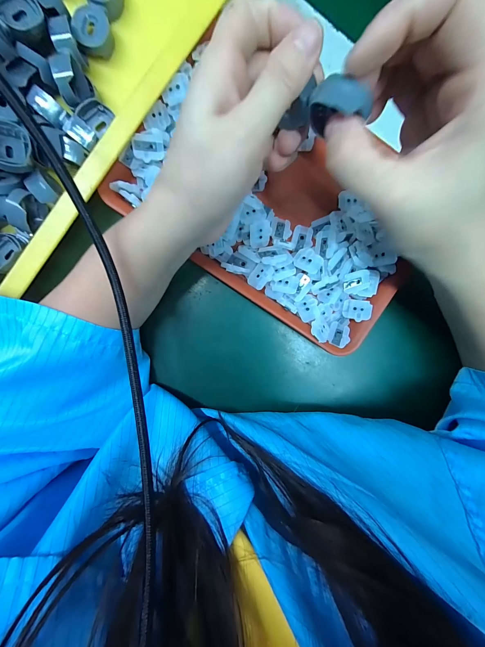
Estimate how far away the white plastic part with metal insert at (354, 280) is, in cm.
21.2
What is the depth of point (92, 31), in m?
0.188
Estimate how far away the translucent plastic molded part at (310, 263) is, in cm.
20.6
